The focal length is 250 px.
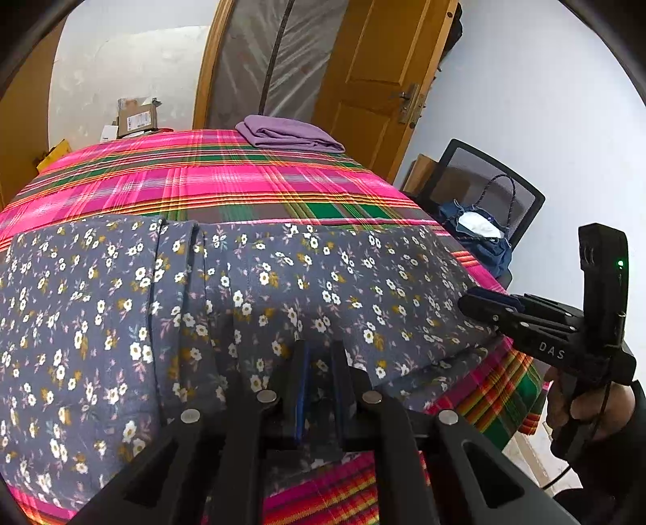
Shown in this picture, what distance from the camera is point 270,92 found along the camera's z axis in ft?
4.14

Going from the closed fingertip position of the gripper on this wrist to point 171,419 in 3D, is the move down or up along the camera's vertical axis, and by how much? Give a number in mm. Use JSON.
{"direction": "down", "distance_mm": 23}

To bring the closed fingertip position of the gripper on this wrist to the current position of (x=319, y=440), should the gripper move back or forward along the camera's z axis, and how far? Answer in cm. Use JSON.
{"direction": "back", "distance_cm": 3.8}

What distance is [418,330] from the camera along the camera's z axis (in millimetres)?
154

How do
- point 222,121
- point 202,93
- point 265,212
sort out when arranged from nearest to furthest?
point 265,212
point 202,93
point 222,121

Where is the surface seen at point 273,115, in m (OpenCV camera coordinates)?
(-0.323, -1.145, 1.408)

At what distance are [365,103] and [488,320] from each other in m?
1.19

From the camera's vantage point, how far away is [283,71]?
1.17 m

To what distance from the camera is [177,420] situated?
0.197 ft

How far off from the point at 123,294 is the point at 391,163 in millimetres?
990

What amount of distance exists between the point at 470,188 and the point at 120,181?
0.97 meters

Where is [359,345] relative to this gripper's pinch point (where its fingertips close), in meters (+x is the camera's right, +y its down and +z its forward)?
(0.022, 0.001, 0.005)

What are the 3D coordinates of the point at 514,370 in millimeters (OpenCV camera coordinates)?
(179, 82, 164)

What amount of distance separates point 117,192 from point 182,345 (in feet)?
0.85

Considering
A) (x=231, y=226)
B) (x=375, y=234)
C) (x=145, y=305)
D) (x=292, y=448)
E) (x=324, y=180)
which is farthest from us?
(x=324, y=180)

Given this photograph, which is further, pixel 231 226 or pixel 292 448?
pixel 231 226

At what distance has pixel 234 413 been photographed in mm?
66

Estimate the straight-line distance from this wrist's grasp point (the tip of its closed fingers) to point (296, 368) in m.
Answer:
0.04

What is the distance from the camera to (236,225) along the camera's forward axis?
0.610ft

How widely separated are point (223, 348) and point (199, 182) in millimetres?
239

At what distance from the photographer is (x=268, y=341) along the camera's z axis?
128 millimetres

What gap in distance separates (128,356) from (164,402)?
2.9 centimetres

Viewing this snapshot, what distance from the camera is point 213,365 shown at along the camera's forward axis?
0.11 meters

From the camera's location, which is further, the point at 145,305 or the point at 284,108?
the point at 284,108

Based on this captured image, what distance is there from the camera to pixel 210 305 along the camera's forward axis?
13.9cm

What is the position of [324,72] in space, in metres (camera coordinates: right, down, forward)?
(0.029, -1.464, 1.272)

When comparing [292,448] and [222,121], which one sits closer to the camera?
[292,448]
